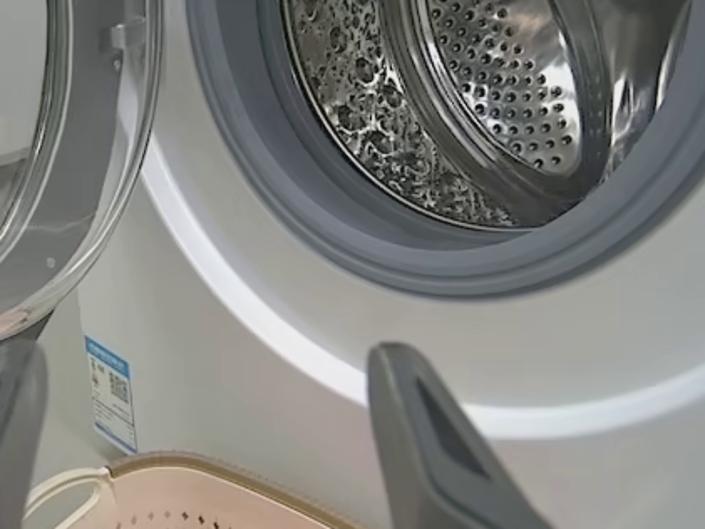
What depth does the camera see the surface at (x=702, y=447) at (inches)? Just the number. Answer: 16.1
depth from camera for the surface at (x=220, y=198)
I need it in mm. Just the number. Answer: 566
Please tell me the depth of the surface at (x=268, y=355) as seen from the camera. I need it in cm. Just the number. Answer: 55.7
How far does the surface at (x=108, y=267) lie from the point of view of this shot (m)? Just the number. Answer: 0.632
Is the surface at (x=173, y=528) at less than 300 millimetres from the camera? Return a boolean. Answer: False
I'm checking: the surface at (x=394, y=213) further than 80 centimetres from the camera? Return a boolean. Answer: False
